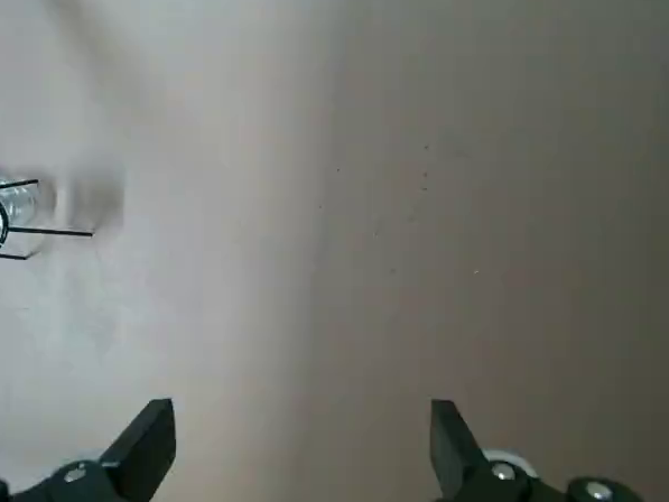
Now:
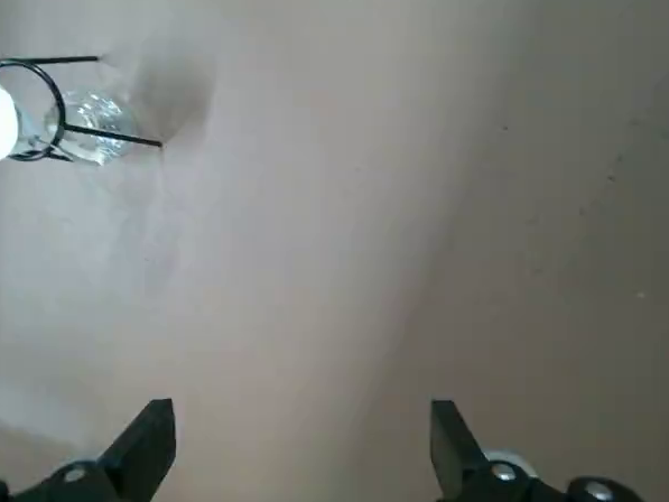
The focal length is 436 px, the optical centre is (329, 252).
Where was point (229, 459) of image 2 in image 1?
[189, 494]
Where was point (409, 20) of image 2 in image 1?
[254, 110]
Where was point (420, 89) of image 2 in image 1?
[273, 154]
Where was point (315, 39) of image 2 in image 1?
[191, 136]
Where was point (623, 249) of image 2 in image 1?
[454, 238]
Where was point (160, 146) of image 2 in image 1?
[91, 235]
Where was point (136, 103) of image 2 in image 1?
[69, 207]
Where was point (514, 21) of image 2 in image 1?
[326, 96]
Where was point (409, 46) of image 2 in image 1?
[258, 127]
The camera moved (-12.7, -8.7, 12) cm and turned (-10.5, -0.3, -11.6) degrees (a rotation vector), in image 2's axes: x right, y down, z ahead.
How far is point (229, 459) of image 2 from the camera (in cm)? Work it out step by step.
Match in image 1: (189, 494)
Lens distortion: small
With the camera's turn undone = (189, 494) rotated by (10.5, 0.3, 11.6) degrees = (167, 369)
Disparity in y = 369 - 459 = -90 px
Pixels from centre = 369 - 252 = 117 px
Depth = (focal length × move down - pixels from centre × move ahead) / disparity = (436 × (-8.7) - 117 × 12) / (-90) = (-3793.2 - 1404) / (-90) = -5197.2 / (-90) = 57.7 cm
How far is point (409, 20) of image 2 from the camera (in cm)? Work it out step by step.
Match in image 1: (254, 110)
Lens distortion: small
With the camera's turn undone = (254, 110) rotated by (10.5, 0.3, 11.6) degrees = (291, 2)
Disparity in x = 291 - 409 = -118 px
Pixels from centre = 291 - 329 = -38 px
Depth = (focal length × move right - pixels from centre × move ahead) / disparity = (436 × (-12.7) - (-38) × 12) / (-118) = (-5537.2 - (-456)) / (-118) = -5081.2 / (-118) = 43.1 cm
